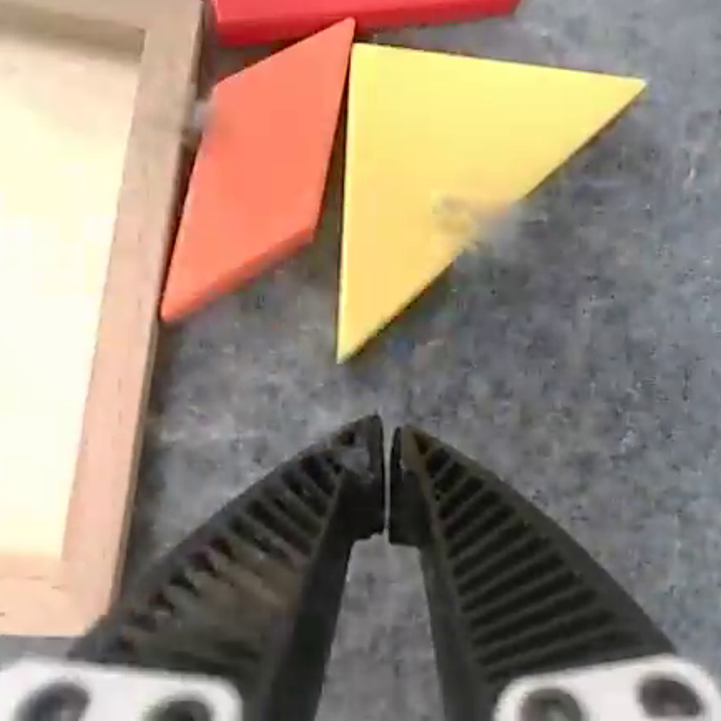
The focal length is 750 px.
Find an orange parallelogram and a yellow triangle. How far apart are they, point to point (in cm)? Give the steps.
Orange parallelogram: pixel (256, 165), depth: about 14.6 cm
Yellow triangle: pixel (431, 173), depth: about 15.2 cm
Difference in the image plane: about 3.4 cm
Depth difference = 15.2 - 14.6 = 0.6 cm
Total distance = sqrt(difference in the image plane^2 + depth difference^2) = sqrt(3.4^2 + 0.6^2) = 3.5 cm
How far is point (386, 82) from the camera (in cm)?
15.4
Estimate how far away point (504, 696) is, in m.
0.074
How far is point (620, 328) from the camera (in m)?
0.168
